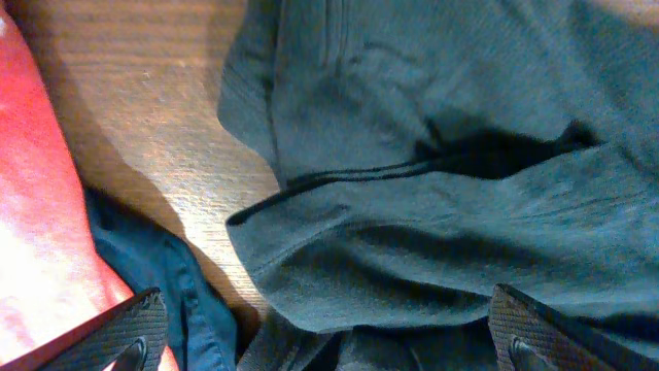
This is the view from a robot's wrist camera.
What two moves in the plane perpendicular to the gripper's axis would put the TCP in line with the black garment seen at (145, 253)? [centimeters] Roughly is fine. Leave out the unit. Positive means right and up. -9, -3
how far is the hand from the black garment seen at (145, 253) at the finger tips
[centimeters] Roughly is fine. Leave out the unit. 11
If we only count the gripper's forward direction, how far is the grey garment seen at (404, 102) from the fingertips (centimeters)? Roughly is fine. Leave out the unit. 7
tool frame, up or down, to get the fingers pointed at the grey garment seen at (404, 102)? up
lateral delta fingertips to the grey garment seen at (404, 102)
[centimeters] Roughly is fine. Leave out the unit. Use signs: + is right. 3
